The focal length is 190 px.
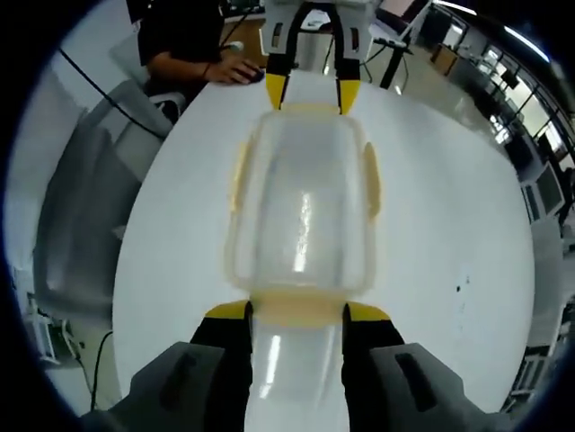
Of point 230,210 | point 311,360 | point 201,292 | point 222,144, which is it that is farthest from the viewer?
point 222,144

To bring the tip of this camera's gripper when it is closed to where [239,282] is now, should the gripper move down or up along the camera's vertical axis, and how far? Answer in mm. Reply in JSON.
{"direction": "down", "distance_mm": 23}

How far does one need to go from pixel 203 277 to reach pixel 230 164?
0.568 feet

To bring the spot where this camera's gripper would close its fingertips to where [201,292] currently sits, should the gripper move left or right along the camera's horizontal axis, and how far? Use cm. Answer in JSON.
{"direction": "left", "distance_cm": 13.3}

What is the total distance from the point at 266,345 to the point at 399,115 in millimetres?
512

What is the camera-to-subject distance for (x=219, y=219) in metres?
0.247

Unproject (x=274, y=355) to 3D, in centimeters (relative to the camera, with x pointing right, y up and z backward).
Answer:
(-2.6, -16.8, -19.1)

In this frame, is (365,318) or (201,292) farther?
(201,292)

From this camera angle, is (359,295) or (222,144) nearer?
(359,295)

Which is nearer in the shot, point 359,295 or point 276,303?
point 276,303

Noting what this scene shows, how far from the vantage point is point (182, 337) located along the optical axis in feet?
0.615

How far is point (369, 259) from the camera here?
0.775 ft

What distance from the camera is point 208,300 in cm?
21.0

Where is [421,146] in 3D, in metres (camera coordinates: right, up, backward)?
(0.271, 0.157, -0.322)

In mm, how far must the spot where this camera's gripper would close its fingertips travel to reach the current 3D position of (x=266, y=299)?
33

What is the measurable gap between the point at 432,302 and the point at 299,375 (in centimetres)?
22.0

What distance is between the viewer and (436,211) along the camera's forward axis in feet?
0.880

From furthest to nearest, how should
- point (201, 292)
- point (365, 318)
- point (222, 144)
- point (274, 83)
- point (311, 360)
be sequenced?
1. point (222, 144)
2. point (201, 292)
3. point (311, 360)
4. point (274, 83)
5. point (365, 318)

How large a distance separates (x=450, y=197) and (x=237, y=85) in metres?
0.531

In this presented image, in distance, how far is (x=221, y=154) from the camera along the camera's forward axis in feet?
0.934

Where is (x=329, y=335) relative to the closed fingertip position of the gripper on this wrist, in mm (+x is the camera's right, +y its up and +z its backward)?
(31, -88, -75)

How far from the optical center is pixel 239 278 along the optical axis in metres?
0.222

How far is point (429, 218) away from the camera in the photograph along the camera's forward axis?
0.864 ft

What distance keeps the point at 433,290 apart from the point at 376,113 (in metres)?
0.363

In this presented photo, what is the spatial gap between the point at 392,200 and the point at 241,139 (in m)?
0.268

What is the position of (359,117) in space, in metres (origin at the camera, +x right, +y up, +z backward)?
(0.131, 0.207, -0.333)

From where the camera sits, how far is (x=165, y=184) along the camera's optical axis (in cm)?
26.3
